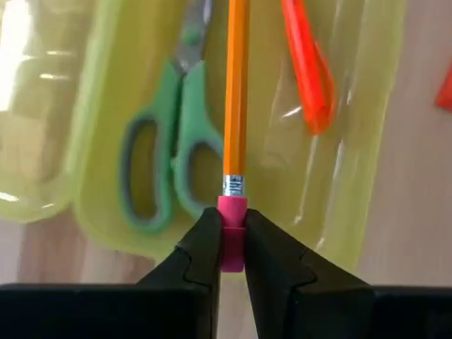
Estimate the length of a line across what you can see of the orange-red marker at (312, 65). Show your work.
Actual span ~ 1.8 cm
Endpoints: (294, 69), (327, 62)
Span in the image = sqrt((327 - 294)**2 + (69 - 62)**2) = 34 px
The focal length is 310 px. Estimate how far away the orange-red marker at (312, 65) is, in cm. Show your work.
Distance = focal length * actual span / span in the image = 310 * 1.8 / 34 = 16.4 cm
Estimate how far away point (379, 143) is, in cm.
17.3
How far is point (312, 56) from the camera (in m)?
0.164
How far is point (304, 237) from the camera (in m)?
0.175
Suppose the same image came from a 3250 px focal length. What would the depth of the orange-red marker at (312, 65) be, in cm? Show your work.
Distance = focal length * actual span / span in the image = 3250 * 1.8 / 34 = 172.1 cm
